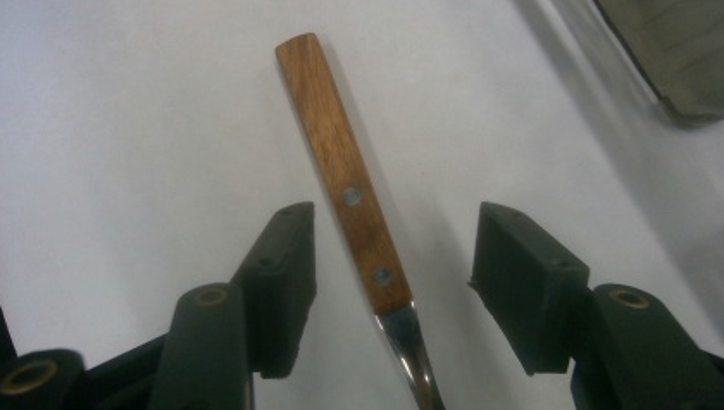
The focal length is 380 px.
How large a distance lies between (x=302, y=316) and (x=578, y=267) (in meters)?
0.06

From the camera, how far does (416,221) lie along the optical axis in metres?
0.13

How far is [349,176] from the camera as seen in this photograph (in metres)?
0.12

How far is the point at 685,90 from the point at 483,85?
2.35 inches

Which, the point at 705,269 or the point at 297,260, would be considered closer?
the point at 297,260

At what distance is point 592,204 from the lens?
126 mm

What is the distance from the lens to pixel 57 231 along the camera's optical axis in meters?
0.14

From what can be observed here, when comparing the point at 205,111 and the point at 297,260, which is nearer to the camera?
the point at 297,260

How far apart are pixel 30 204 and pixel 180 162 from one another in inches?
2.40

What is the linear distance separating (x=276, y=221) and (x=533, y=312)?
0.06 m

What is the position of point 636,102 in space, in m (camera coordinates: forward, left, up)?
(0.128, -0.094, 0.035)

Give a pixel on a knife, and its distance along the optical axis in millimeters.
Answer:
[345,183], 121 millimeters

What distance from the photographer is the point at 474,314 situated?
0.12 m

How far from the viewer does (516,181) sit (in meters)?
0.13

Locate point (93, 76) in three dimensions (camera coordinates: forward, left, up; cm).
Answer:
(14.5, 10.5, 5.0)

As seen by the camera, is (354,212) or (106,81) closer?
(354,212)

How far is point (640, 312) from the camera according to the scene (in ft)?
0.20

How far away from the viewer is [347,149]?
12.2cm
